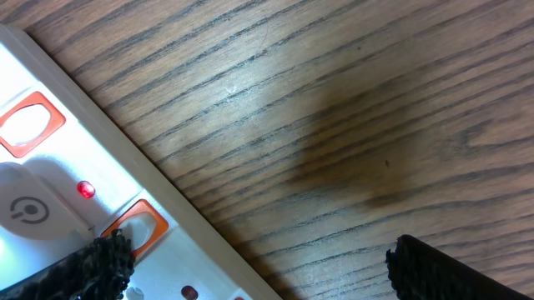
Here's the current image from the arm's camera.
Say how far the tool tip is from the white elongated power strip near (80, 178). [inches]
Approximately 2.8 in.

